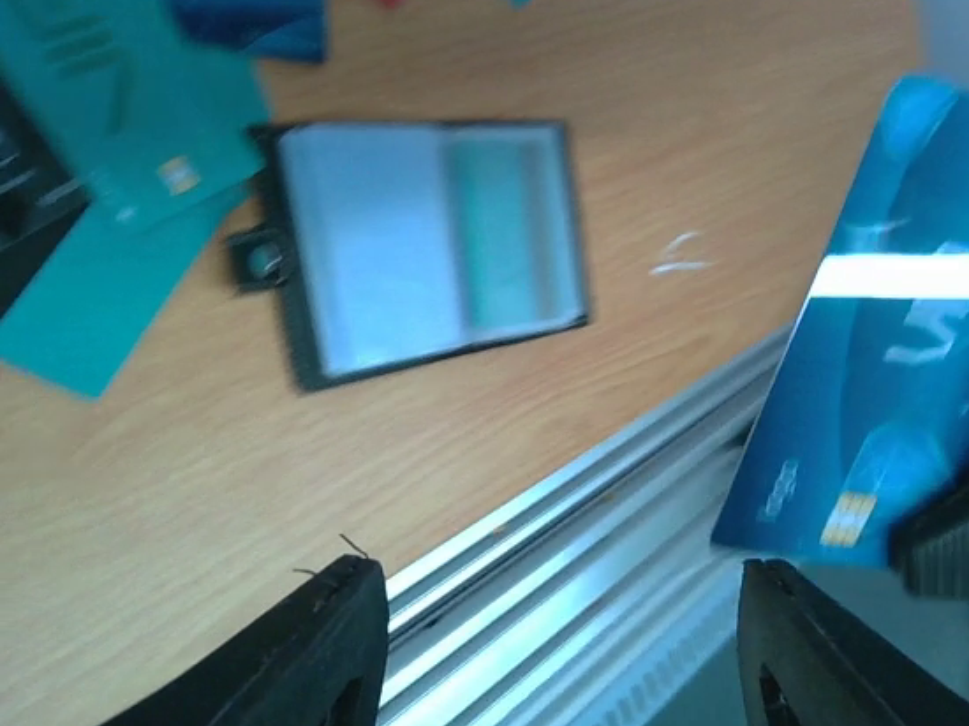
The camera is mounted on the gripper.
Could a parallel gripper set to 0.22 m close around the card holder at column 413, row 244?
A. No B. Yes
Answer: B.
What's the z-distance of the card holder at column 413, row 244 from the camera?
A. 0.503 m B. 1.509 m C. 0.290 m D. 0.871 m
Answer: C.
